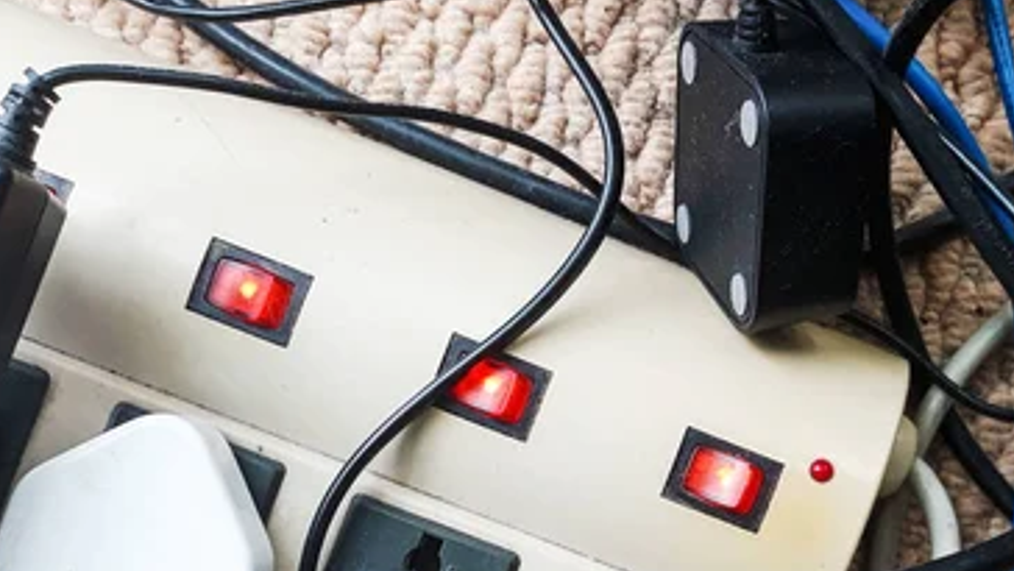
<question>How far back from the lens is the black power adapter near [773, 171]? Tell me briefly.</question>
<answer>The black power adapter near [773, 171] sits 432mm from the camera.</answer>
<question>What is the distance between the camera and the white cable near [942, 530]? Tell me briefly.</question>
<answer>The distance from the camera to the white cable near [942, 530] is 479mm.</answer>
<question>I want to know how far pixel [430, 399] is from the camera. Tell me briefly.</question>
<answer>Looking through the camera, pixel [430, 399] is about 449mm away.</answer>
